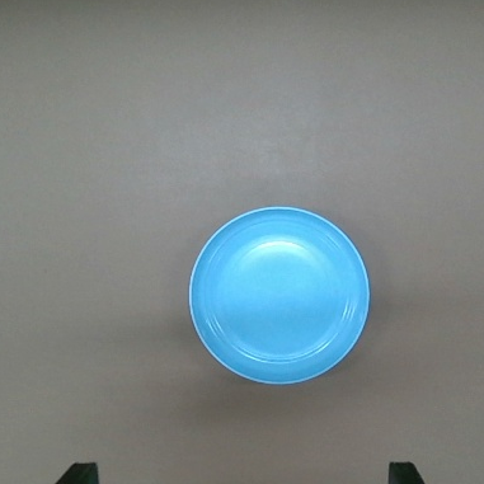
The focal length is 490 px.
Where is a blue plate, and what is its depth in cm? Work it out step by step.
Location: (280, 295)
Opposite edges: (189, 295), (370, 295)
Apparent span = 370 - 189 = 181 px
Physical span ~ 20.0 cm
Distance from the camera = focal length * physical span / apparent span = 490 * 20.0 / 181 = 54.1 cm
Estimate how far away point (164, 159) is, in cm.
54.5
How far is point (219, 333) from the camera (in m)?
0.562
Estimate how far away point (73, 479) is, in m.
0.137
